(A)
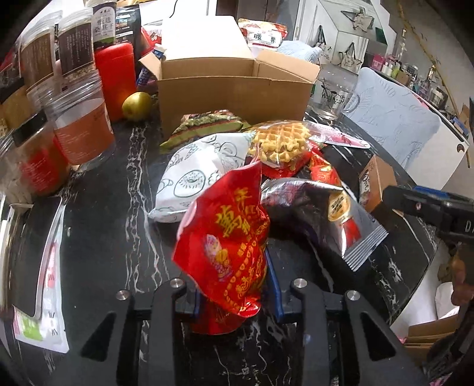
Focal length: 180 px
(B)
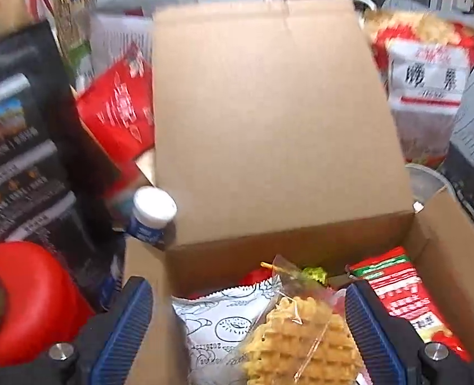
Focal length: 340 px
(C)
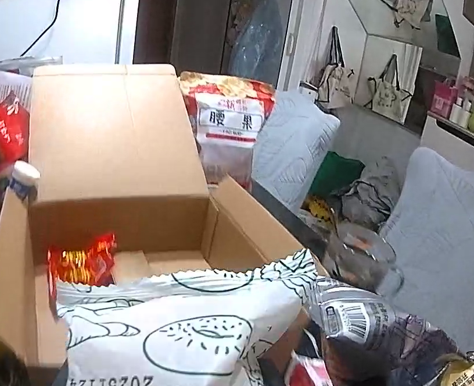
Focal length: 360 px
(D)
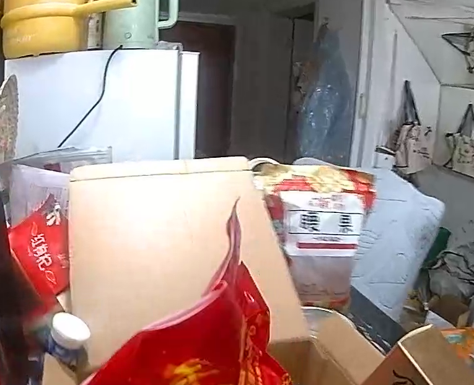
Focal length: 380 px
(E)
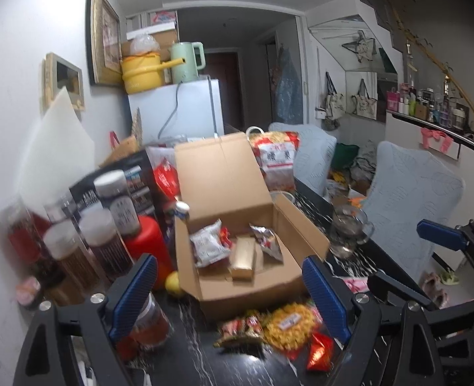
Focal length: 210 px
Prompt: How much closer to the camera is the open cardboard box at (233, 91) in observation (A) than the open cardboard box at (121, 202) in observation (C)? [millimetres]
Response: 213mm.

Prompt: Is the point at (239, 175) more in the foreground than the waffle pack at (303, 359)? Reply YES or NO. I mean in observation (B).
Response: NO.

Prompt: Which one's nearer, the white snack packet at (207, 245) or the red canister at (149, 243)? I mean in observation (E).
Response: The red canister.

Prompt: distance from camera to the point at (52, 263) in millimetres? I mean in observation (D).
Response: Approx. 421mm.

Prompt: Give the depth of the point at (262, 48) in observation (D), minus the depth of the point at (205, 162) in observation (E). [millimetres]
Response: 2888mm.

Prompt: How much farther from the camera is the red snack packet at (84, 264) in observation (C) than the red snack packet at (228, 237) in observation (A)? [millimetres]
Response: 290mm.

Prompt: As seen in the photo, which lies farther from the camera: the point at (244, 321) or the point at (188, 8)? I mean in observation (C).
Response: The point at (188, 8).

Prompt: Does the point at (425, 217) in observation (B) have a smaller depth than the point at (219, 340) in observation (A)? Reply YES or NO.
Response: NO.

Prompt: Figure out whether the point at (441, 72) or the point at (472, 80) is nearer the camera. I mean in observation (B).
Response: The point at (441, 72).

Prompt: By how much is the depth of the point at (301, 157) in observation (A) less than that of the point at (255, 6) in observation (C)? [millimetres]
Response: 2027mm.

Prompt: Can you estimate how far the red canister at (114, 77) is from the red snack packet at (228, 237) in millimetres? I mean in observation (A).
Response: Approx. 330mm.

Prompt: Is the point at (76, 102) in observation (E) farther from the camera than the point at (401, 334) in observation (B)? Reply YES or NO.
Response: YES.

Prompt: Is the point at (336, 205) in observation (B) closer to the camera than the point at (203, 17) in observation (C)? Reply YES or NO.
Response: YES.

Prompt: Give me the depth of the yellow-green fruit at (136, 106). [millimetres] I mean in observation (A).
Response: Approx. 237mm.

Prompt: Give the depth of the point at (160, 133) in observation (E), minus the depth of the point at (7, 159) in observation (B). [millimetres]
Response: 846mm.

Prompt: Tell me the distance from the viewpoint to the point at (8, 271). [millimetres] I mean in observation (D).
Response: Approx. 287mm.

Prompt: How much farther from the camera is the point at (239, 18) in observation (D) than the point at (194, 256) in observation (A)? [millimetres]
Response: 3629mm.

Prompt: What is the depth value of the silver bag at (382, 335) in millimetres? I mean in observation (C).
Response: Approx. 109mm.

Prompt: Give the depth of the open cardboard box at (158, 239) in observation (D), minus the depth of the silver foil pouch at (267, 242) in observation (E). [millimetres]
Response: -67mm.

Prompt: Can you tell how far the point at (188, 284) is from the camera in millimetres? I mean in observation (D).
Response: Approx. 366mm.

